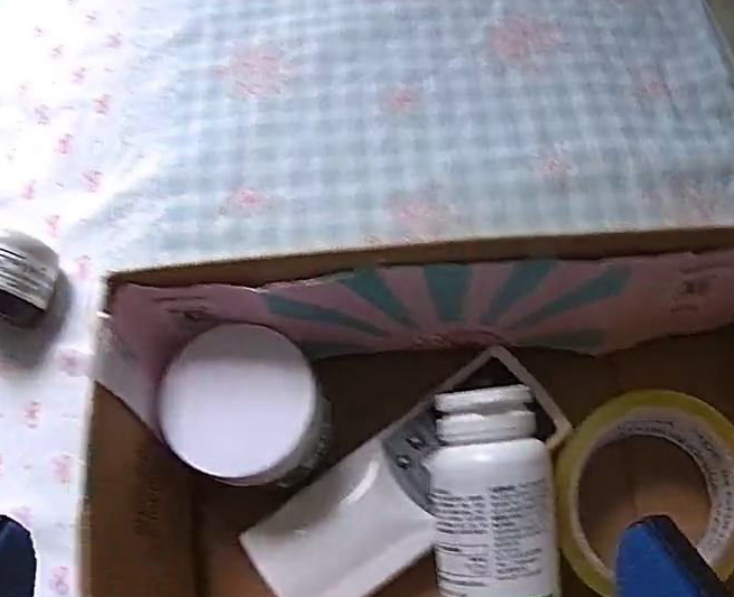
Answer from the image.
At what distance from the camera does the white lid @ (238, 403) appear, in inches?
Close to 11.3 inches.
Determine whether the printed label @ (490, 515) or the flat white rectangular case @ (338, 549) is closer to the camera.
The closer one is the printed label.
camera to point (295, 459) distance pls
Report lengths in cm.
The camera is 28.4 centimeters from point (295, 459).
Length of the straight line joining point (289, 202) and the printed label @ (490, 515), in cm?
About 21.6 centimeters, straight-line.
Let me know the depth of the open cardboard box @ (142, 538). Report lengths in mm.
The camera is 265 millimeters from the open cardboard box @ (142, 538).
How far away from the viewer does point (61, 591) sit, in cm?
The camera is 31.2 centimeters from point (61, 591).
